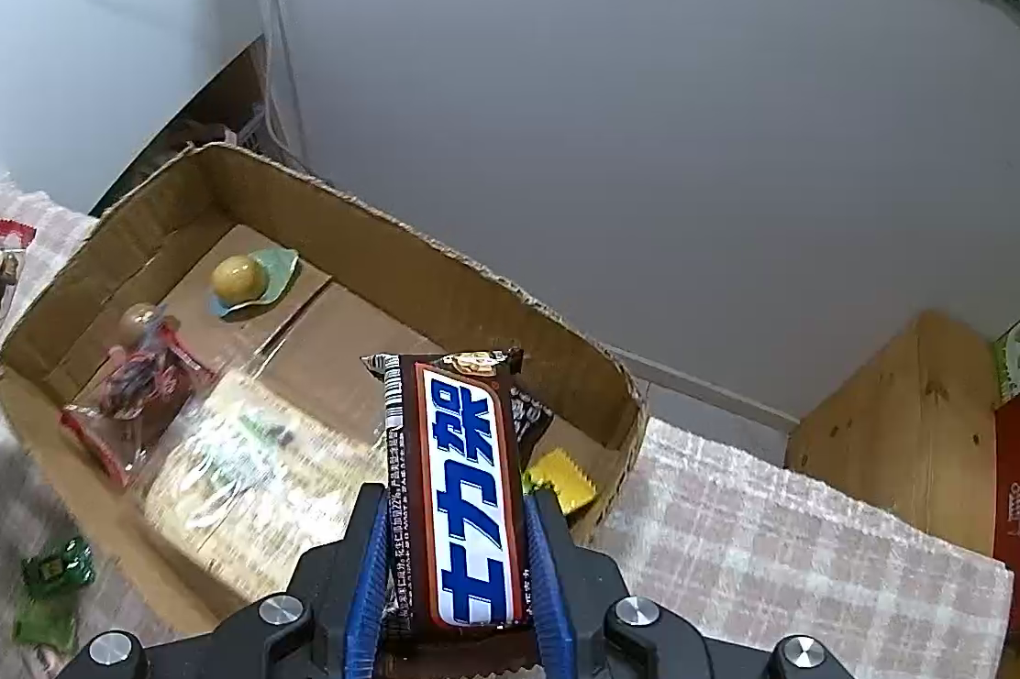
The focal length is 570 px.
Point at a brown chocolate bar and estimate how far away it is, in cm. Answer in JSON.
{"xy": [455, 618], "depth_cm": 9.2}
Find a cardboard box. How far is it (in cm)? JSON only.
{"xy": [373, 287], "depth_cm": 26.5}
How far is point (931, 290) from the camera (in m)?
0.52
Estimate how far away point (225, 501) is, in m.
0.20
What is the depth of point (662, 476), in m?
0.23
